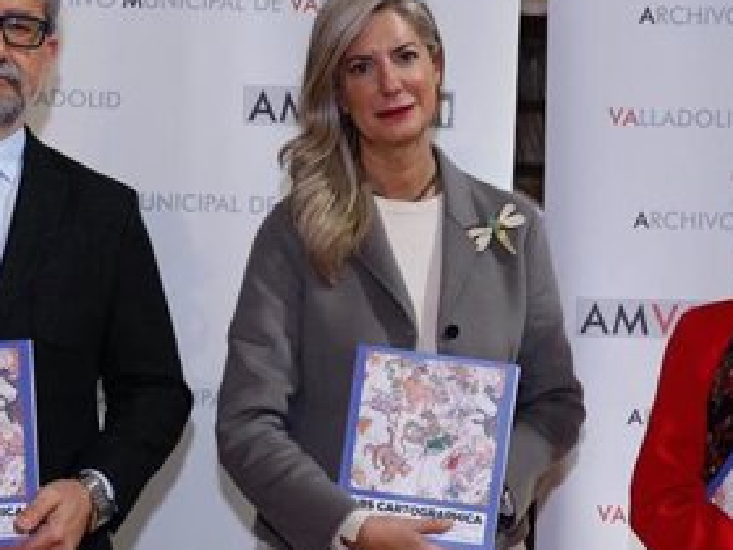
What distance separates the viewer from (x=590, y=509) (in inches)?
124

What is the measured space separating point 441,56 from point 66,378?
79 centimetres

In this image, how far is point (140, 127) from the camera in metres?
3.23

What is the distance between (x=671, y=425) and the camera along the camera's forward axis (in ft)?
7.52

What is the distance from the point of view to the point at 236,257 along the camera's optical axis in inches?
126

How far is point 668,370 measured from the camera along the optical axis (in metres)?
2.34

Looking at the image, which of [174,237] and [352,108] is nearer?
[352,108]

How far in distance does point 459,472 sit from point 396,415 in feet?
0.44

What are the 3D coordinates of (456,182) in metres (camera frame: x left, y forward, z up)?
(-0.15, 2.55, 0.15)

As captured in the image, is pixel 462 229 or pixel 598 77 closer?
pixel 462 229

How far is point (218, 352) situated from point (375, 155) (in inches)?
32.1

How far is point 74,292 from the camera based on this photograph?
2.33 m

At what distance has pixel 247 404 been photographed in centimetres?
241

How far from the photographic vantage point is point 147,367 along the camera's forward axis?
2.40 m

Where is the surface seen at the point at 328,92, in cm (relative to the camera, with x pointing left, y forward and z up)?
(6, 248, 29)

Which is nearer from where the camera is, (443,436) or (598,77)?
(443,436)

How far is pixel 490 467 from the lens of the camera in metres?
2.36

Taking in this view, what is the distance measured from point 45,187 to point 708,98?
4.66 ft

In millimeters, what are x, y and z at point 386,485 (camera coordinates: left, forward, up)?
(-30, 2358, -329)

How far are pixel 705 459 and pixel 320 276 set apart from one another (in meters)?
0.68

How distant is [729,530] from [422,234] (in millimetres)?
710
